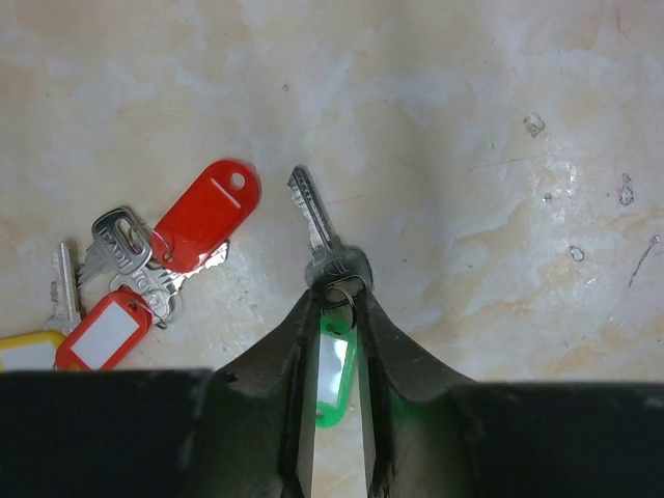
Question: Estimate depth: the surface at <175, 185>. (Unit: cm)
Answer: 14.9

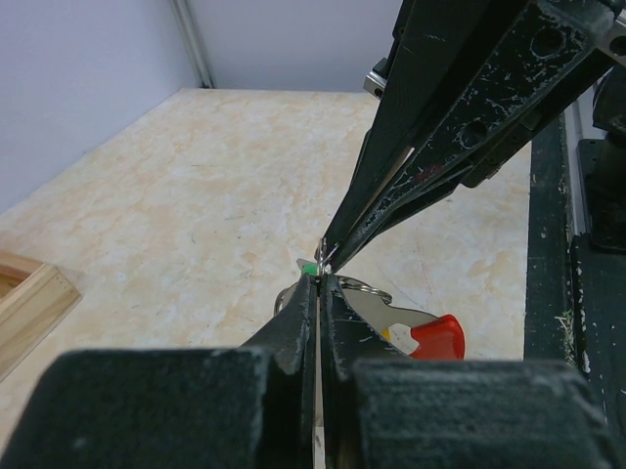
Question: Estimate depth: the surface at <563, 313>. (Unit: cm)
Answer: 33.7

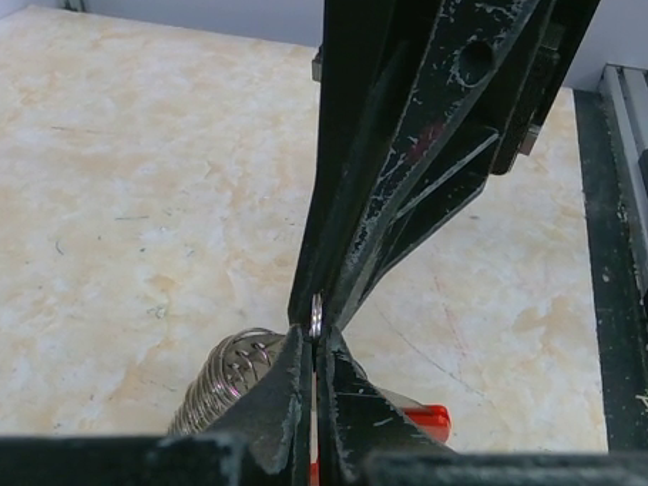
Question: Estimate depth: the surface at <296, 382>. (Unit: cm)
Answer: 10.2

